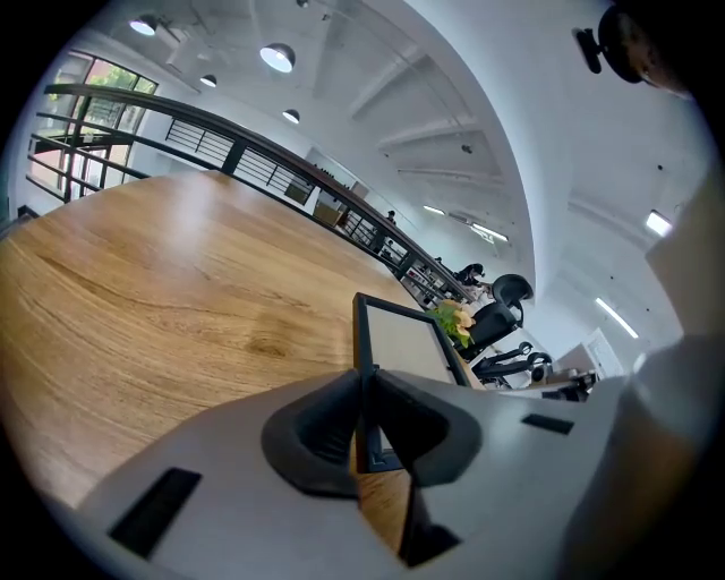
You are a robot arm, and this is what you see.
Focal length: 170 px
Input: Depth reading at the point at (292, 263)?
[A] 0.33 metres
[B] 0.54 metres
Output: A
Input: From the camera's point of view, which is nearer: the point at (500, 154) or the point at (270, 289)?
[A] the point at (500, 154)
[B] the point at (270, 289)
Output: B
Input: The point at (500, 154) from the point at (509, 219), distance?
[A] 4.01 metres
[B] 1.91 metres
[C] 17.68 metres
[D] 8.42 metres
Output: B
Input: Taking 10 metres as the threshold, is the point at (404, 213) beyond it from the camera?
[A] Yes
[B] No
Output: B
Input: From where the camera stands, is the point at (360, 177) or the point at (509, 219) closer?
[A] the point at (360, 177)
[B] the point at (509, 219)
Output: B
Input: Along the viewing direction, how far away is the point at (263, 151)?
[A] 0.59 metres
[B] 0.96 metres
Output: A
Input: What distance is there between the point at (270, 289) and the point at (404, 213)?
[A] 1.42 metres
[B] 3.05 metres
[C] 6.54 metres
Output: C
